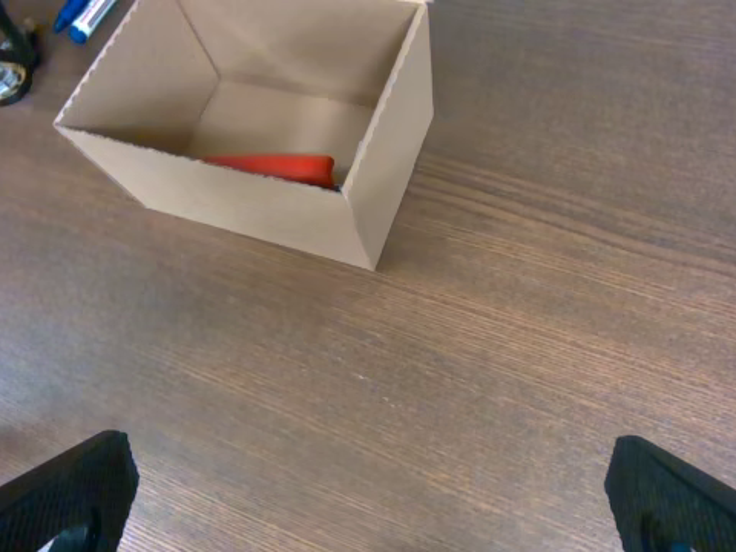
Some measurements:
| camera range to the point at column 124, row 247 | 38 cm |
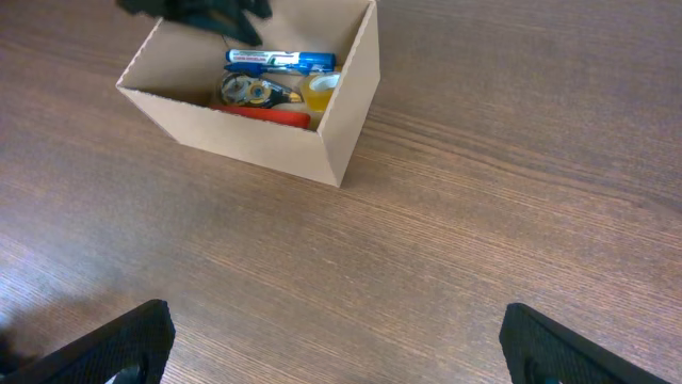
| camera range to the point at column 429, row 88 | 37 cm |
